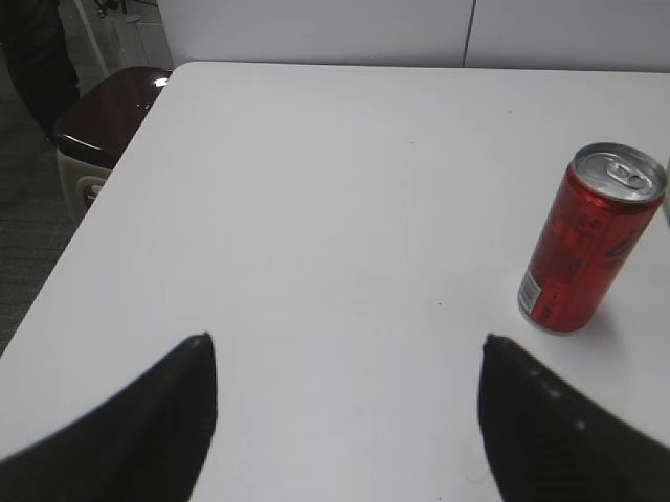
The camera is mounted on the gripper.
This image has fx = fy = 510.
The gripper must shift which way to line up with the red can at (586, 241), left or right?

right

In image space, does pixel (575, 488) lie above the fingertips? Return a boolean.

false

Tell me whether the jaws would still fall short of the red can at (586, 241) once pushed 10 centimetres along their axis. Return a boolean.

true

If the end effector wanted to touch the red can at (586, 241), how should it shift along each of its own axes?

right: 15.6 centimetres, down: 4.7 centimetres, forward: 20.9 centimetres

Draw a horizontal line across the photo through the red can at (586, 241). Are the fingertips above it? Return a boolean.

false

